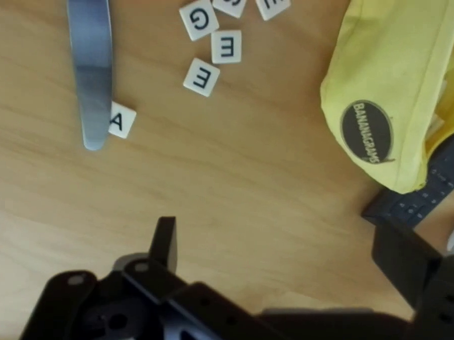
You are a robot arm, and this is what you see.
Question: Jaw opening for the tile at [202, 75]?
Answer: about 0.7 inches

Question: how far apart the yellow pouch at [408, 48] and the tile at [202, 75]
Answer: about 4.7 inches

